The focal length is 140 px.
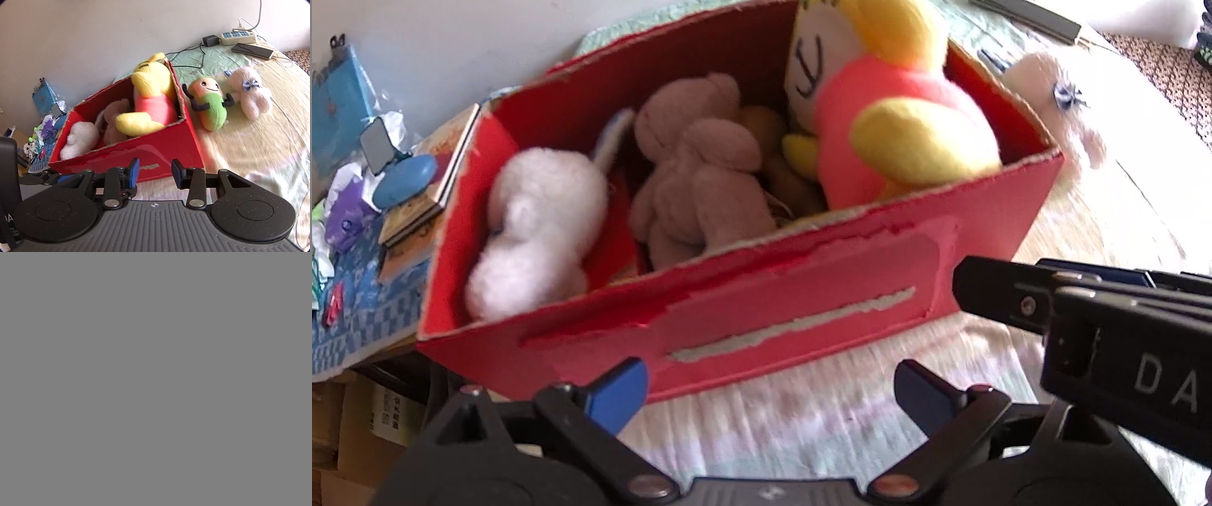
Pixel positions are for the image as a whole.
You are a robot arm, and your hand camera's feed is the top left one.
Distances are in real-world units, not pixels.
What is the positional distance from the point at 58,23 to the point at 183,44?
0.671 m

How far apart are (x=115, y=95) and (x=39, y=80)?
81.9 cm

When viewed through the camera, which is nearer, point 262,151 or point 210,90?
point 262,151

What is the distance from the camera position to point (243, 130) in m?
0.255

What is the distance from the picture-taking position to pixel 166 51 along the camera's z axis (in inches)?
25.25

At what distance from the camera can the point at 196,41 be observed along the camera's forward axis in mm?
593

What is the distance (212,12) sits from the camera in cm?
47.3

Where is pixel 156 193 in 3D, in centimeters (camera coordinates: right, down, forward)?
(0.0, 12.6, 25.2)

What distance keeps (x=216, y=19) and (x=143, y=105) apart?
62.7 centimetres

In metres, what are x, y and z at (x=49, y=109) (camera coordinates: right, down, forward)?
(-0.711, -0.113, 0.771)

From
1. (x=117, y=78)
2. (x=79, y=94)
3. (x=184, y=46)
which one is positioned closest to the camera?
(x=184, y=46)

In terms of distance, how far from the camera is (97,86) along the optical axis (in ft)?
2.573

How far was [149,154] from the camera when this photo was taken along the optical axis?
20.3 cm

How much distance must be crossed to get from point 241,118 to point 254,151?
0.271 ft

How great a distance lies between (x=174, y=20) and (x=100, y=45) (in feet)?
1.247

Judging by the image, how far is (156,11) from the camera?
0.494m

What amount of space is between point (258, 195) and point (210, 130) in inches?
9.27

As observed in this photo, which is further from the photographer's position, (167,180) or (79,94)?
(79,94)

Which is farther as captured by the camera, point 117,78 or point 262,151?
point 117,78

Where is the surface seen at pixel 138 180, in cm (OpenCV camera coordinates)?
(-3.4, 10.8, 27.2)

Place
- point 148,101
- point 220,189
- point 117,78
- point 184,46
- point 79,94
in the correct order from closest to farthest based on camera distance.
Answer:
point 220,189 < point 148,101 < point 184,46 < point 117,78 < point 79,94

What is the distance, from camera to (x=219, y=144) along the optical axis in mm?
264

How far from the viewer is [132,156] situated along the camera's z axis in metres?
0.205
